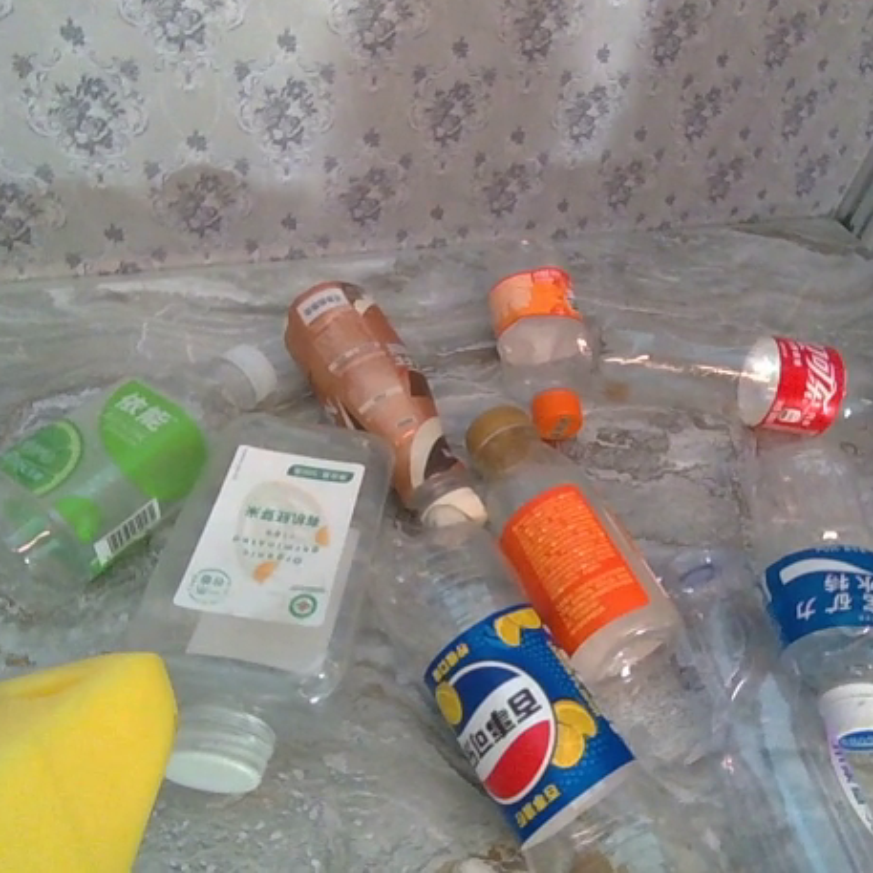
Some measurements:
Suppose the robot picks up the green bottle located at column 98, row 468, then the cola bottle located at column 793, row 381. Which way does its hand move between the picks, left or right?
Right.
Horizontally in the camera view, the space between the brown bottle located at column 365, row 386 and the orange bottle located at column 579, row 572 lies on which side of the orange bottle located at column 579, row 572, left or right?
Left.
Which direction, right or left from the camera's perspective, does the orange bottle located at column 579, row 572 travel if someone pushes it directly toward the white-label bottle located at column 266, row 554?
Left.
Which way should the wrist shift in the image, left or right, to go from hovering above the cola bottle located at column 793, row 381 to hovering above the brown bottle located at column 365, row 386?
Left.
Seen from the wrist camera, if the white-label bottle located at column 266, row 554 were carried over to a box held by the gripper, which way would the white-label bottle located at column 266, row 554 move, right or left?
Right.
